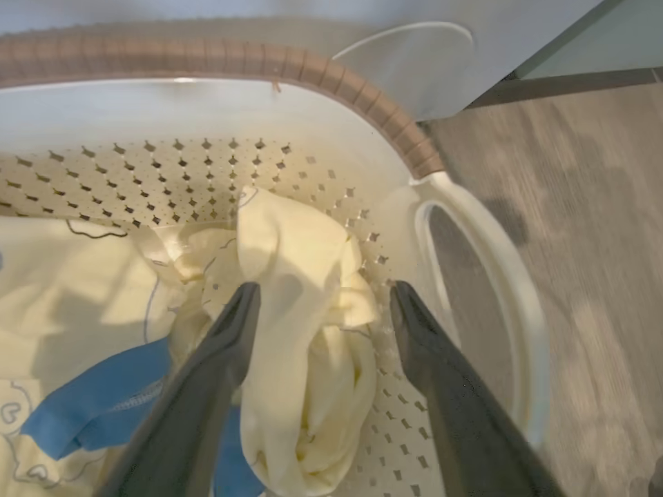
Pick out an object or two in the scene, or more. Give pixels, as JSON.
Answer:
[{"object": "cream plastic basket", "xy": [197, 110]}]

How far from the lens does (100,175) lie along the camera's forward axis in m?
0.133

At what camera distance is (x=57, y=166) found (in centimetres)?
12.3

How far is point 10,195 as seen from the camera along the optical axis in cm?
13.0

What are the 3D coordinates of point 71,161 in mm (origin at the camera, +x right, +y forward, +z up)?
(-98, 122, 33)

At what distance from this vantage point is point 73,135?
0.365ft

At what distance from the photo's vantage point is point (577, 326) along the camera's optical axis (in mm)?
381

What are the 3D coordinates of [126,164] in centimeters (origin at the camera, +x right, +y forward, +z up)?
(-8.2, 13.1, 3.3)

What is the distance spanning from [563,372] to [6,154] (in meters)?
0.470

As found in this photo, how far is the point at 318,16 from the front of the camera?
0.121m

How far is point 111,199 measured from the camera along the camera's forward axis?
150 mm

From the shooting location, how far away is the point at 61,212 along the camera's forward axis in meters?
0.150
